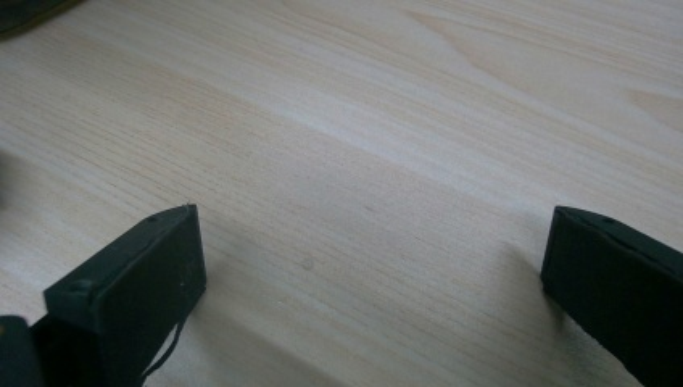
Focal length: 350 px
Q: How far away does the point at x=451, y=192 sit from the point where this was shot (mm)? Number only.
A: 110
Q: How far away does the point at x=226, y=87 sit from the point where this was shot (mm)? Number only.
A: 129
Q: How far away does the point at x=513, y=124 sit from the point where this was shot (mm)? Number only.
A: 121
Q: How far away does the point at x=187, y=115 sit from the point where this was shot (mm)? Number only.
A: 124
Q: How far away does the point at x=211, y=312 sit from the point where this was shot (mm)? Number only.
A: 95
Q: How far away does the point at x=18, y=33 sit from the point where this was shot (mm)? Number only.
A: 143
Q: how far is the point at x=187, y=115 from the point at x=451, y=192 in real life
(Unit: mm) Number only.
A: 94
Q: Please estimate how far the point at x=18, y=33 lies from the point at x=211, y=312. (Unit: mm) Number only.
A: 146
